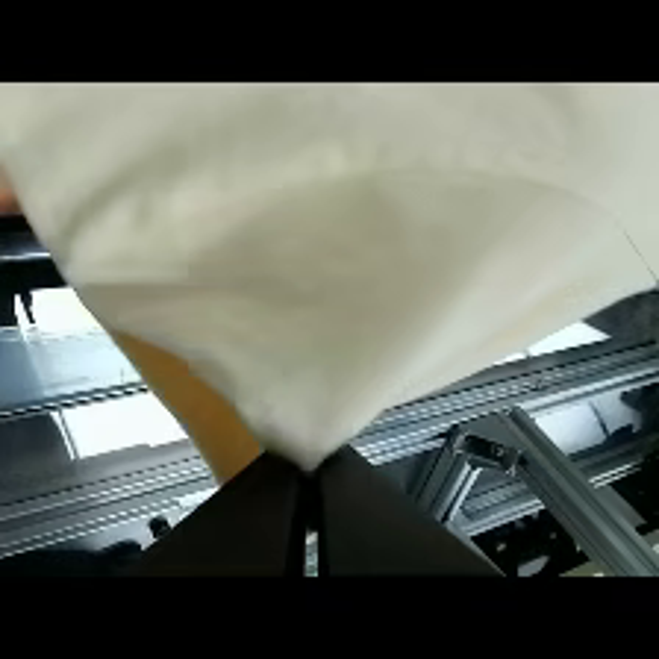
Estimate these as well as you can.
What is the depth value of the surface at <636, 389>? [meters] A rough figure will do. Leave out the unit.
0.49
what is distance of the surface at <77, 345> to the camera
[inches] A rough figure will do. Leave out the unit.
10
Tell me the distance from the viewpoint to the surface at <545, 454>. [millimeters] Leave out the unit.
385
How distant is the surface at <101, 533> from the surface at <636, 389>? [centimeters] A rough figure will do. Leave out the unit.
37
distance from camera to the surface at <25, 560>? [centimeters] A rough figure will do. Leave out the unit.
31
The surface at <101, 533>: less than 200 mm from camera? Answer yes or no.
No.
